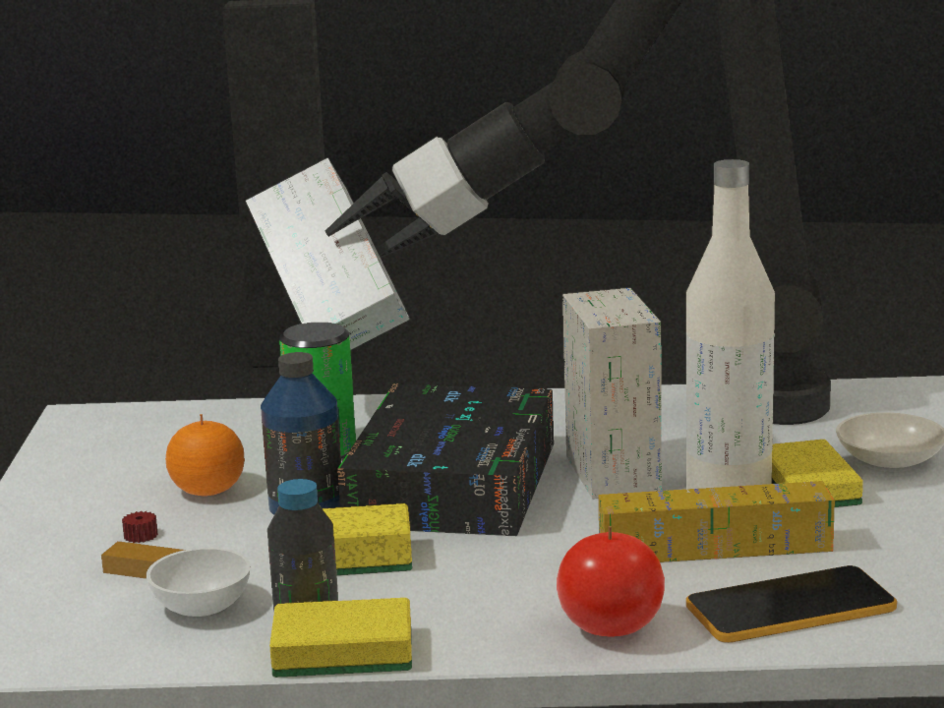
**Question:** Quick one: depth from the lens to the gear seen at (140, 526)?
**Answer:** 1.61m

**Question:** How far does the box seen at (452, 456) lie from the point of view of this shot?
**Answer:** 1.62m

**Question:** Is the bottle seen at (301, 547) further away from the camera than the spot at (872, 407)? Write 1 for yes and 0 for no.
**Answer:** 0

